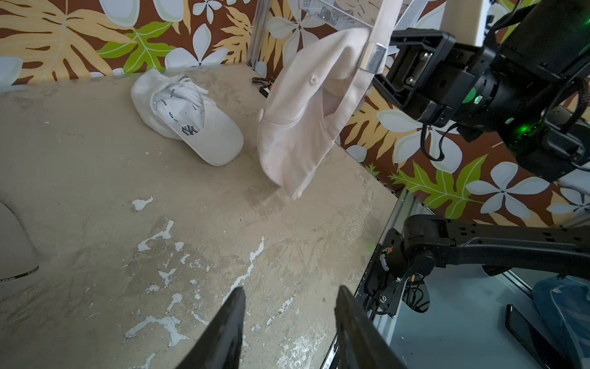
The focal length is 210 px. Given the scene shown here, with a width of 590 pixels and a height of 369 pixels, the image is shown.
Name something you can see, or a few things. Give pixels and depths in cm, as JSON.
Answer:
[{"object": "stiff metal buckle", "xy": [370, 59], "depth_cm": 18.6}]

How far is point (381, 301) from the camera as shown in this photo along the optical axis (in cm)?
41.5

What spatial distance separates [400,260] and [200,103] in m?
0.57

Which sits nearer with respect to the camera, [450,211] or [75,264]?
[75,264]

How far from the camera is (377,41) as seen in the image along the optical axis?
18.2cm

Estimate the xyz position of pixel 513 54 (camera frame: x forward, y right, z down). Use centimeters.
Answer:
(20.5, 21.3, -11.8)

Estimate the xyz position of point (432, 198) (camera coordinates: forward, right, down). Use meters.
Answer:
(0.667, 0.434, 0.040)

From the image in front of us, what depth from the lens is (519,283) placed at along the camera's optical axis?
25.11 inches

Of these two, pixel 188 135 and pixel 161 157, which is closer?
pixel 161 157

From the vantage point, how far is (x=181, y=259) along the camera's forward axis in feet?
1.08

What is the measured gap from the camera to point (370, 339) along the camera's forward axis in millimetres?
66

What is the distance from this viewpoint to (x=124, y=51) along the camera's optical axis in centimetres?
50.8

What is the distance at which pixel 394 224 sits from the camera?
578 millimetres

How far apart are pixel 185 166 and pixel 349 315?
0.43 m

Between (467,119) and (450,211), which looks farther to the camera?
(450,211)

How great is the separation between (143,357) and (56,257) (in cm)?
17.0

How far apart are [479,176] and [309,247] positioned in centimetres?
50.4

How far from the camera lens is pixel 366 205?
1.896 ft
